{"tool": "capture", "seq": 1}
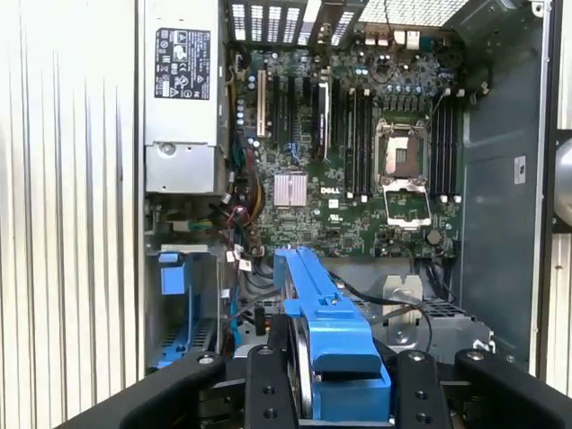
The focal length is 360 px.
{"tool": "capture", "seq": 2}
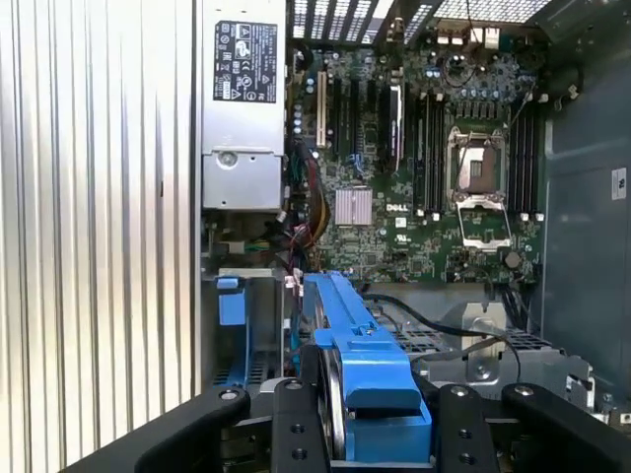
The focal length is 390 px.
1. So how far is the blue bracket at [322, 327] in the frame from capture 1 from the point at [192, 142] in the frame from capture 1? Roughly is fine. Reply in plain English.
The distance is about 265 mm.
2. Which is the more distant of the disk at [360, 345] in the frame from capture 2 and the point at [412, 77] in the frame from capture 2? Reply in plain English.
I'd go with the point at [412, 77] in the frame from capture 2.
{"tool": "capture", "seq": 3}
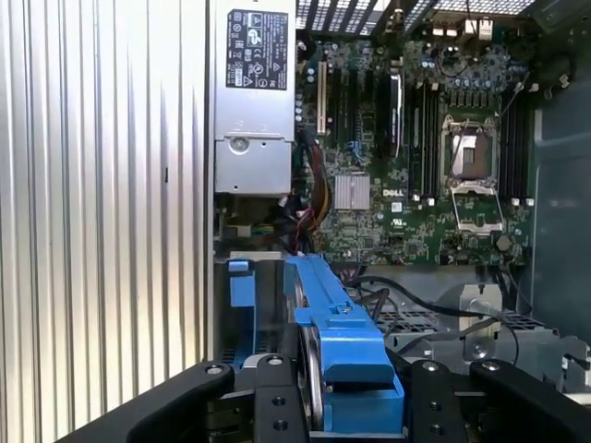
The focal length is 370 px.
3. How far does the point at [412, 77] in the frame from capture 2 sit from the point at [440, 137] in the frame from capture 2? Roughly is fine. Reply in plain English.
Around 82 mm.
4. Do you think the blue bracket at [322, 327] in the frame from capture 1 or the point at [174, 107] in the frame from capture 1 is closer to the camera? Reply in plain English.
The blue bracket at [322, 327] in the frame from capture 1 is the nearer one.
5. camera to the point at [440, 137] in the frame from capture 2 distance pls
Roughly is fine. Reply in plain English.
It's roughly 480 mm from the lens.
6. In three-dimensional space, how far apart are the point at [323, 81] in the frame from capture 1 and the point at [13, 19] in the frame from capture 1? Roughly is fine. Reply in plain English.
approx 424 mm
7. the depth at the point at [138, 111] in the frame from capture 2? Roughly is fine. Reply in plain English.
I'd say 477 mm.
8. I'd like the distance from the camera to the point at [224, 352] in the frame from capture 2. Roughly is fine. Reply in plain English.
I'd estimate 400 mm.
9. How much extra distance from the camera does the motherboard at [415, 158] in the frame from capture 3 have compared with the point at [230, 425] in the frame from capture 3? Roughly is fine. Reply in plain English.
That's about 365 mm.
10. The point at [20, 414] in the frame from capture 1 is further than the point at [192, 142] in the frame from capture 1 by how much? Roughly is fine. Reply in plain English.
Roughly 148 mm farther from the camera.
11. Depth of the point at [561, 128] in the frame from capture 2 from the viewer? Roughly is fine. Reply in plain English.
It's 474 mm away.
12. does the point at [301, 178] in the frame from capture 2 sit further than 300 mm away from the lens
yes
